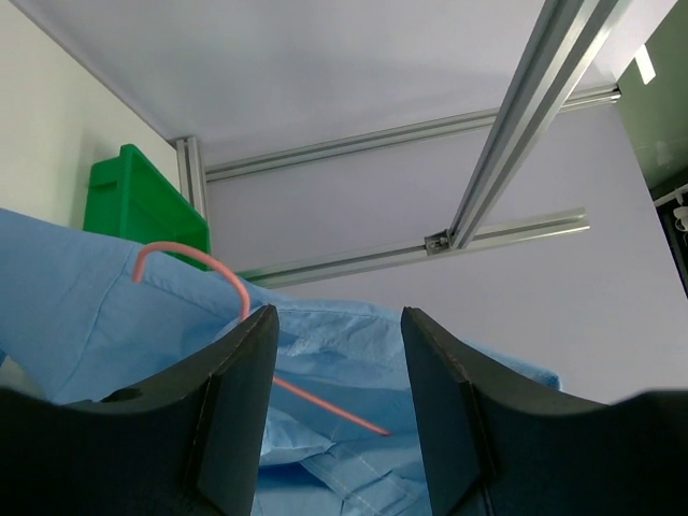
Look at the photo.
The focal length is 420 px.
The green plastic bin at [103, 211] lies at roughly 51 cm from the camera.
